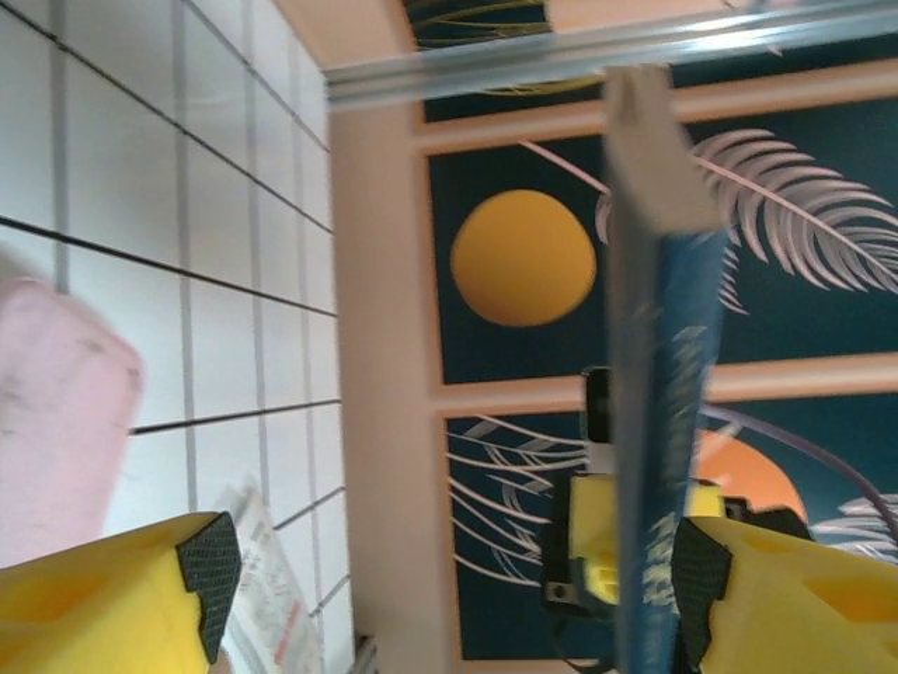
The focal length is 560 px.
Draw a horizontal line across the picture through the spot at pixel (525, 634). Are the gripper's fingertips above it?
yes
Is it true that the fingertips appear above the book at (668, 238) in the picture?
no
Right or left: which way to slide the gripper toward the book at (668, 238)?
right
